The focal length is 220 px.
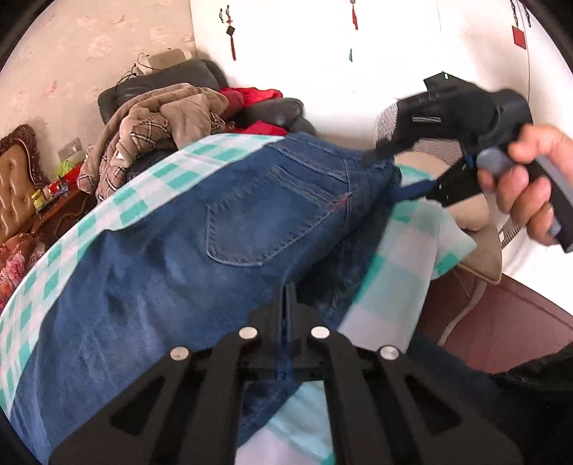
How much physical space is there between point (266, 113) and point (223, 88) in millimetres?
495

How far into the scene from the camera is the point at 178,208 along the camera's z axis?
238mm

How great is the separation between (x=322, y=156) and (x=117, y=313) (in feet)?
0.971

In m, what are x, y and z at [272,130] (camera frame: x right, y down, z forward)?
(-0.057, -0.459, 0.877)

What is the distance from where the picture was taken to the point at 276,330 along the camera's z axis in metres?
0.084

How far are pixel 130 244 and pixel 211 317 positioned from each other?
0.140 meters

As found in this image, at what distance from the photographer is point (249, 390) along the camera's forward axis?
113 millimetres

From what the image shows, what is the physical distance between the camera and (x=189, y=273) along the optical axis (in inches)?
7.04

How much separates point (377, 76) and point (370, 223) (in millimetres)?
901

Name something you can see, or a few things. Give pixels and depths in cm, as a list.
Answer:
- jeans (172, 258): 19.0 cm
- checked cloth (390, 272): 17.3 cm

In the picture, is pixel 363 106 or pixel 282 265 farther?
pixel 363 106

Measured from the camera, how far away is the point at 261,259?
186 millimetres

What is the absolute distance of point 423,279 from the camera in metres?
0.161

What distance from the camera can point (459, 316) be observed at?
1.719 feet

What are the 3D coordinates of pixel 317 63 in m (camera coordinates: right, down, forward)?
(0.154, -0.832, 0.816)

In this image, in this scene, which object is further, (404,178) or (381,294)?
(404,178)

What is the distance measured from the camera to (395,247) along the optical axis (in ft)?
0.629

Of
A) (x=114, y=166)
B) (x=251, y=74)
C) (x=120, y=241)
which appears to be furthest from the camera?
(x=251, y=74)
